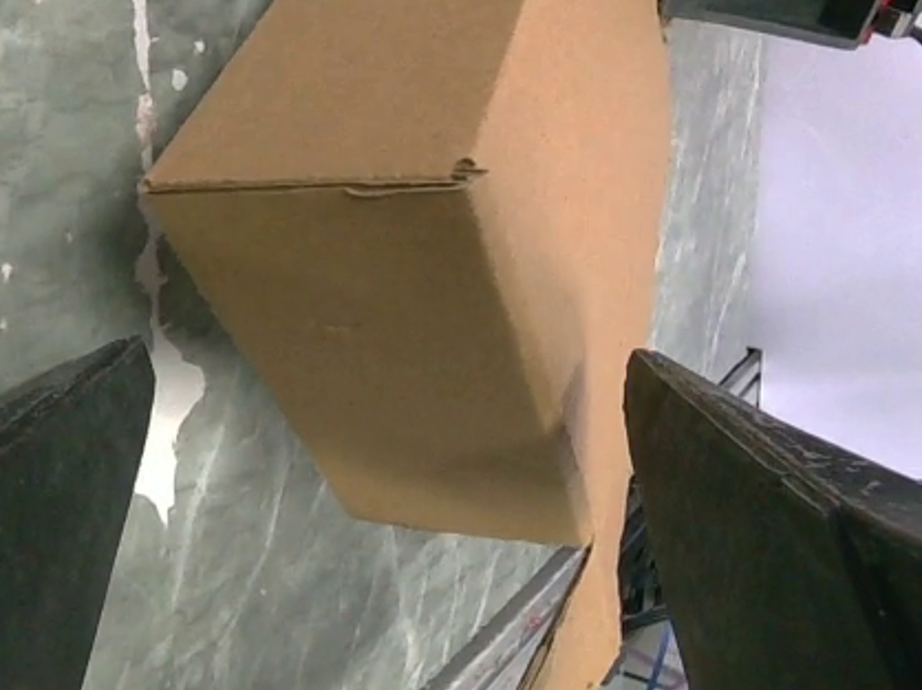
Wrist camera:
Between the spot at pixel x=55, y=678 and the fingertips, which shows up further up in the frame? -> the fingertips
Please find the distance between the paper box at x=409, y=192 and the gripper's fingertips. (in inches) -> around 1.7 in
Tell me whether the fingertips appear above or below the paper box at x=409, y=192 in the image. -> below
